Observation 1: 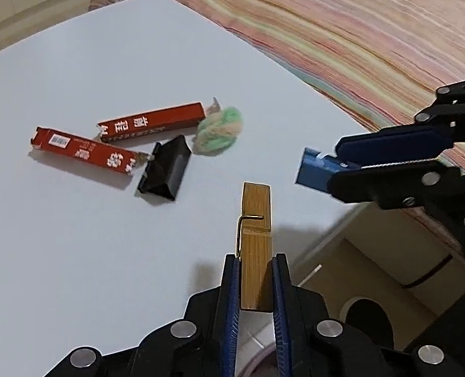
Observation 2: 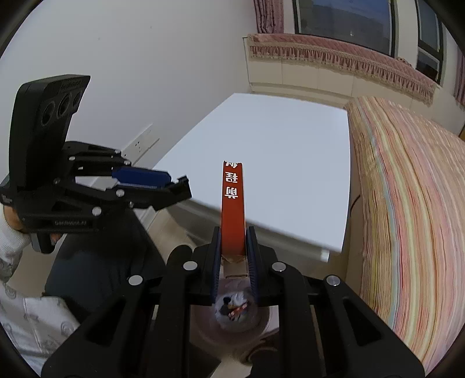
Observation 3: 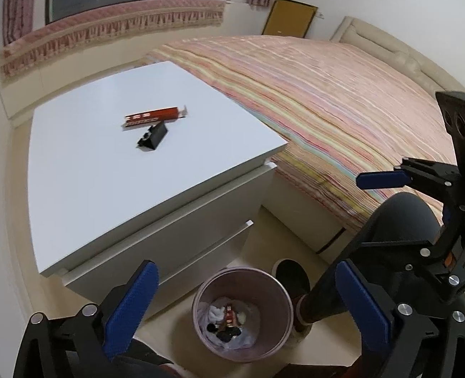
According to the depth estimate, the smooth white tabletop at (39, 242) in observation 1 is 176 millimetres from the camera.
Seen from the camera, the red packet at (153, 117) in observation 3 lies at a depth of 280 millimetres.
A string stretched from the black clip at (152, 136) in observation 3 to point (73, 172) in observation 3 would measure 111 millimetres.
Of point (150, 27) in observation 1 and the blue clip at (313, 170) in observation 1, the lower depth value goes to the blue clip at (313, 170) in observation 1.
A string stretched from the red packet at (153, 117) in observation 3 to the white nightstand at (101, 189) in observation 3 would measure 126 millimetres.
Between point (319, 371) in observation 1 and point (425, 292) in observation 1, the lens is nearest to point (319, 371) in observation 1.
